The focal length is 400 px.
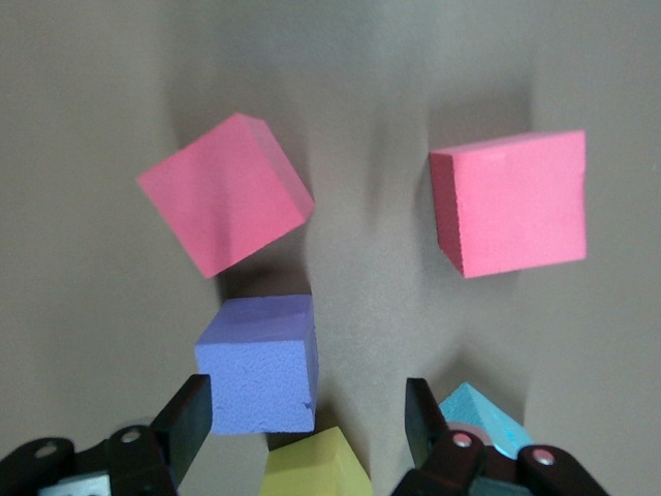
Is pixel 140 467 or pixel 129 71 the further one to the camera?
pixel 129 71

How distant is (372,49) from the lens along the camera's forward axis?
22.4 centimetres

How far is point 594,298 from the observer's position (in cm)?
25.9

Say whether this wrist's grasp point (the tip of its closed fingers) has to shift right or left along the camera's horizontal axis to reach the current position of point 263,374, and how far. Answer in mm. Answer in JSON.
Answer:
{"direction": "left", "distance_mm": 27}

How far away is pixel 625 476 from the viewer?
29.6 cm

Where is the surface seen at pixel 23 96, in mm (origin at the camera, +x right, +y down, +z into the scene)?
(-185, -93, 237)

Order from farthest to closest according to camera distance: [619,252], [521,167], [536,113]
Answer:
[619,252]
[536,113]
[521,167]

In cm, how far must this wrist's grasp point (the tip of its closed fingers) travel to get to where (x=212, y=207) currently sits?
10.0

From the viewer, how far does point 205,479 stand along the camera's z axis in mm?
313

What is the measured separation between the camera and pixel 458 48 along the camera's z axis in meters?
0.222

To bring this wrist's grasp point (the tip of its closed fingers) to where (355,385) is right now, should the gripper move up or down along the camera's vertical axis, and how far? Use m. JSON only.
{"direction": "down", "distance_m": 0.033}

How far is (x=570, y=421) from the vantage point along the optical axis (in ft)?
0.935

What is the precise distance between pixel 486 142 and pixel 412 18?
0.262ft

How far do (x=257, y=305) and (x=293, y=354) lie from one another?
0.054 m

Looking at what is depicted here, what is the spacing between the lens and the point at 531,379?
0.277 m

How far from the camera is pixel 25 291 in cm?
27.3

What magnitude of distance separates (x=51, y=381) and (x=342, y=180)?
0.259m

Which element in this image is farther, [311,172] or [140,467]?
[311,172]

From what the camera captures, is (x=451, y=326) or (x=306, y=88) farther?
(x=451, y=326)

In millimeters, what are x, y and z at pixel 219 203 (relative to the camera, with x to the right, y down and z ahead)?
(-54, -23, 190)

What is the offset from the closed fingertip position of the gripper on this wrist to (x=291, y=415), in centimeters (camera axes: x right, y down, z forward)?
(-1.3, 2.8, 5.7)

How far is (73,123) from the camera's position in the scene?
0.240 meters

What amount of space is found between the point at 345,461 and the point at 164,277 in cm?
17.7

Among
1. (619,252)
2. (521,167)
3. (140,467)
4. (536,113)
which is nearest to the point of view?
(140,467)

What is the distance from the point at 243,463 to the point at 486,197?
26.5 centimetres

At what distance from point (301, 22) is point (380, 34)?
0.045 meters

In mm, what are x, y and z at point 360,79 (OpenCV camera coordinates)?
(16, -99, 228)
